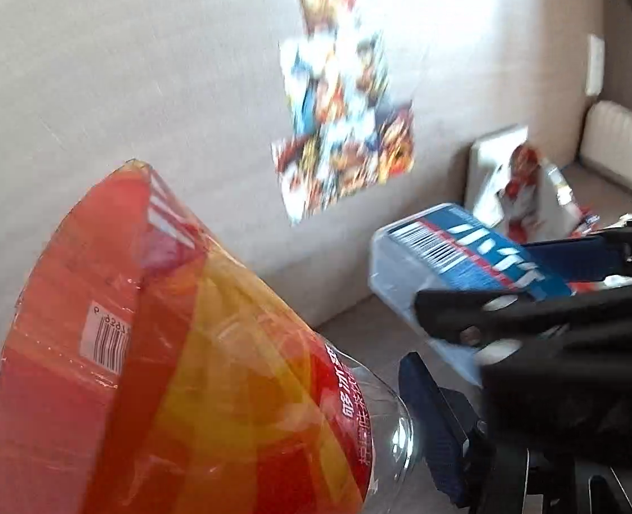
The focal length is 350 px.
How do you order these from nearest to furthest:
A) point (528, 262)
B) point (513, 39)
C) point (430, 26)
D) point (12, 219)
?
point (12, 219) → point (528, 262) → point (430, 26) → point (513, 39)

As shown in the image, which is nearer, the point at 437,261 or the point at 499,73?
the point at 437,261

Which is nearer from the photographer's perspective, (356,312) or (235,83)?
(235,83)

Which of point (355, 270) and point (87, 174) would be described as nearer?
point (87, 174)

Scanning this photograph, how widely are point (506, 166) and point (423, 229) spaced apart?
16.0 cm

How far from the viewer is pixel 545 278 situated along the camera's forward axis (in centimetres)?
11.7

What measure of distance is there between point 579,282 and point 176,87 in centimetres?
17.3

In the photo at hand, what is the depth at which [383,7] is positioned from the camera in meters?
0.128

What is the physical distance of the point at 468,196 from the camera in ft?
0.765

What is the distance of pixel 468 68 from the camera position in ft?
0.583

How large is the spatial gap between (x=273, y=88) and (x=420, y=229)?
3.18 inches

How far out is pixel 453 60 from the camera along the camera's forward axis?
0.551 feet

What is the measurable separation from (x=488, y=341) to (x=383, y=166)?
118 mm

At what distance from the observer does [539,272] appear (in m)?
0.120

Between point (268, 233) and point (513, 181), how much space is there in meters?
0.155

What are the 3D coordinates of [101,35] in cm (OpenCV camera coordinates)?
(-6.8, -7.3, 7.9)

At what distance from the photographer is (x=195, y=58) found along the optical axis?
10.2 centimetres

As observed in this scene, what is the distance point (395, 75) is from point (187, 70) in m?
0.101

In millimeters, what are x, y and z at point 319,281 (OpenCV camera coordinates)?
(2, 14, 196)

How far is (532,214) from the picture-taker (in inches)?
6.97

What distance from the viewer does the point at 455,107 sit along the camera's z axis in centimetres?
18.8

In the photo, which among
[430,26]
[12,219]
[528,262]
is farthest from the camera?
[430,26]

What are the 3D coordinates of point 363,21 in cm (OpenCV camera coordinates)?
(2.2, -10.6, 12.8)
